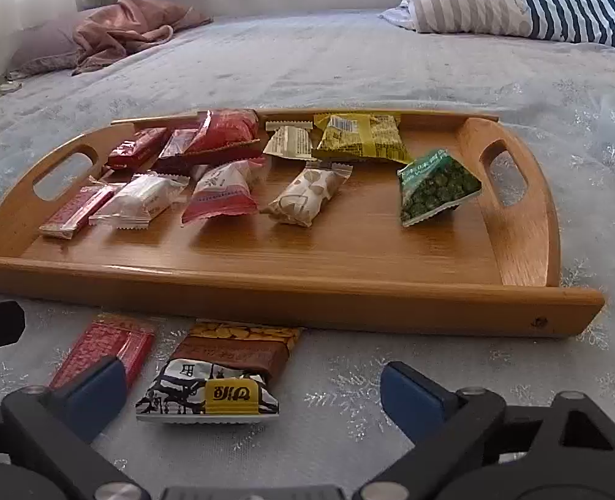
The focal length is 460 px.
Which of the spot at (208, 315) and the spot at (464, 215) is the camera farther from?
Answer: the spot at (464, 215)
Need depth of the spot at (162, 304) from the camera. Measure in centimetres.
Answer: ~21.5 centimetres
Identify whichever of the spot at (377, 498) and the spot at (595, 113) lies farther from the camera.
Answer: the spot at (595, 113)
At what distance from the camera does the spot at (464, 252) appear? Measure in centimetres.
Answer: ~24.3 centimetres
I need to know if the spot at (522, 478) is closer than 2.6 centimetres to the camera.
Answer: no
